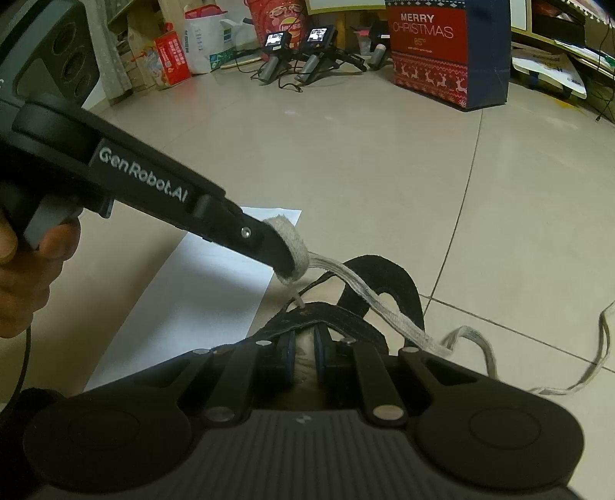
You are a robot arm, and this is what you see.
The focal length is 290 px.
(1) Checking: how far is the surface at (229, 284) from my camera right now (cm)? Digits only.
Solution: 26.7
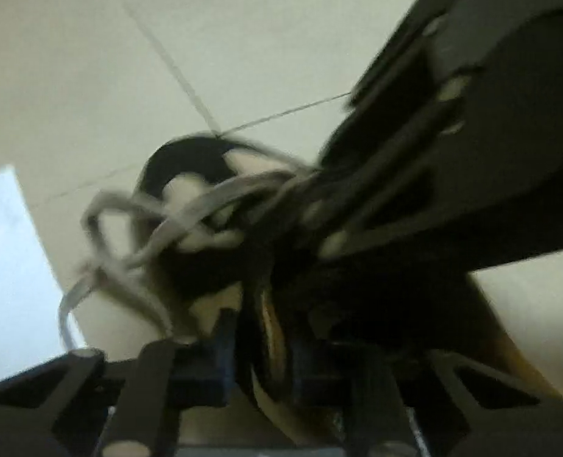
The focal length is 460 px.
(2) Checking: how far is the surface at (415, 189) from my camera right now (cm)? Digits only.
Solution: 9.0
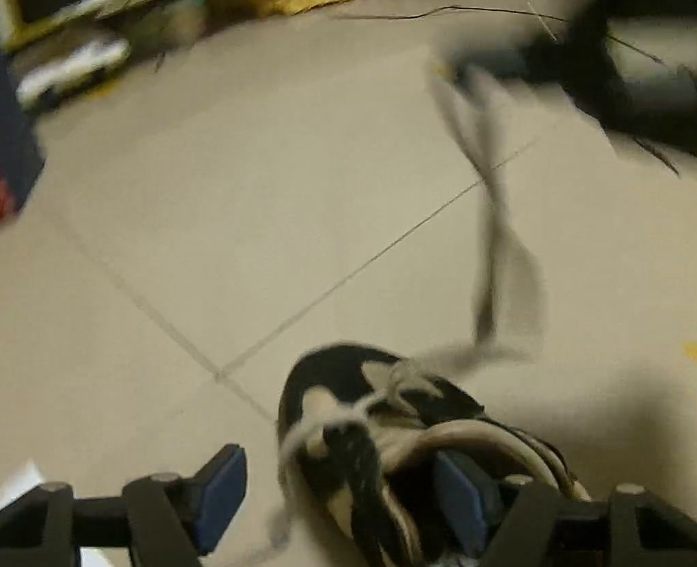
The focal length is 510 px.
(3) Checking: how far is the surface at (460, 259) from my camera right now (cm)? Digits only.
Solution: 40.7
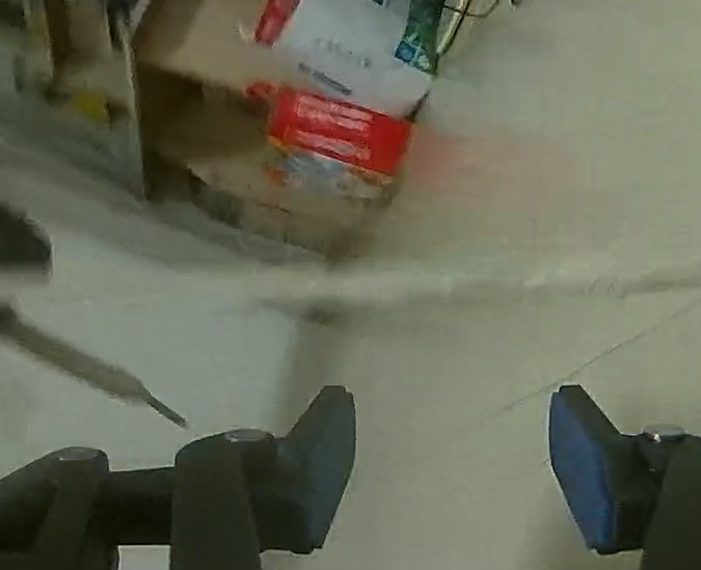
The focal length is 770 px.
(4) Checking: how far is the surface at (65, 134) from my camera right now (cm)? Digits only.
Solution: 262.1
